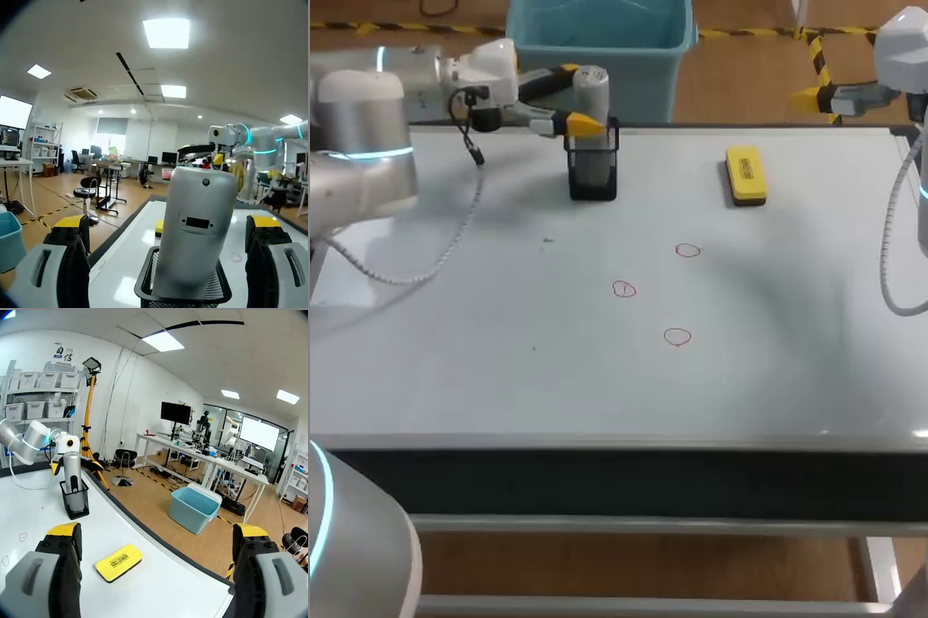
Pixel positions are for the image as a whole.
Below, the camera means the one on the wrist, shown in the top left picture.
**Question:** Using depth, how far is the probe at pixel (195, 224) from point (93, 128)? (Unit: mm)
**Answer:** 6368 millimeters

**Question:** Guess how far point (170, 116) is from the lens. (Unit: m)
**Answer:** 4.779 meters

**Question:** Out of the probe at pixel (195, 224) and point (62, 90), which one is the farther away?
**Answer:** point (62, 90)

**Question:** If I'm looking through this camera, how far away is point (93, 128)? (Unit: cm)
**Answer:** 566.2 centimeters

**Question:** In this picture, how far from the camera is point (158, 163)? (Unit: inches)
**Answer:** 183.9 inches

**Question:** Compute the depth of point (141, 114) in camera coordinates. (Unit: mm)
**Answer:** 4951 millimeters

